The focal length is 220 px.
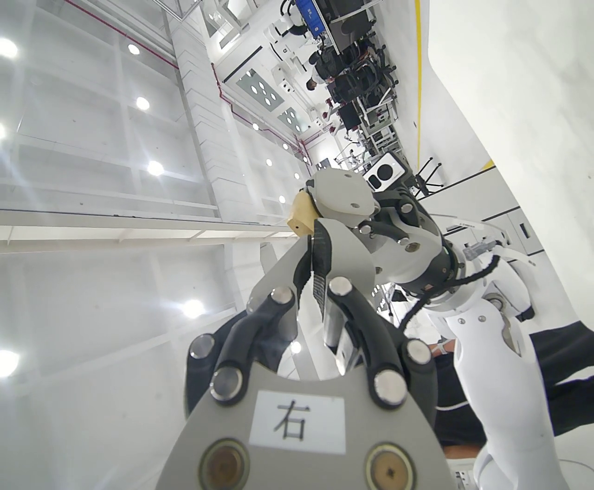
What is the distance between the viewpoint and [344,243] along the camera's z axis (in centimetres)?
10.8

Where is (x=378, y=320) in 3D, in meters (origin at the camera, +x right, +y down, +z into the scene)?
(0.028, 0.029, 0.076)

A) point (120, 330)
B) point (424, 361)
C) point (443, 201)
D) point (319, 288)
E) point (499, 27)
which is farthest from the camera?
point (120, 330)

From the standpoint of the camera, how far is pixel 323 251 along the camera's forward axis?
109mm

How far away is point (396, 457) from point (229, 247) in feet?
12.893

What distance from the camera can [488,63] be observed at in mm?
296

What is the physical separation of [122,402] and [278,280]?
335.9cm

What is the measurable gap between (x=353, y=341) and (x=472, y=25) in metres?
0.446

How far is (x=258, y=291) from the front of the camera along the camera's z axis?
0.308 feet

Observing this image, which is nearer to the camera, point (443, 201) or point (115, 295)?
point (443, 201)

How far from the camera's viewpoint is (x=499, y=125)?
35.4cm

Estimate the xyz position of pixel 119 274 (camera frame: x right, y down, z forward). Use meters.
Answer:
(-2.217, 0.482, 2.682)

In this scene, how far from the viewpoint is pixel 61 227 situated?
207.3 cm

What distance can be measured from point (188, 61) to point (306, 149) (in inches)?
143.78

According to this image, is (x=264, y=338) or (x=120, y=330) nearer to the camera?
(x=264, y=338)

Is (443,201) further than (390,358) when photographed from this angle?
Yes

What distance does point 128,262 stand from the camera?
2805 mm

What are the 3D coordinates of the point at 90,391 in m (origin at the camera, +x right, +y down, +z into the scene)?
(-2.104, 1.582, 2.065)

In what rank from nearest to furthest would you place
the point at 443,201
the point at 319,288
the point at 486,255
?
1. the point at 319,288
2. the point at 486,255
3. the point at 443,201

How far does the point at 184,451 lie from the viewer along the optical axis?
4.7 cm

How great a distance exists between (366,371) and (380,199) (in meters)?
0.130

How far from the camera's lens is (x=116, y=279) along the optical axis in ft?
8.683

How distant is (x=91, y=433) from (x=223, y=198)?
3.329 meters
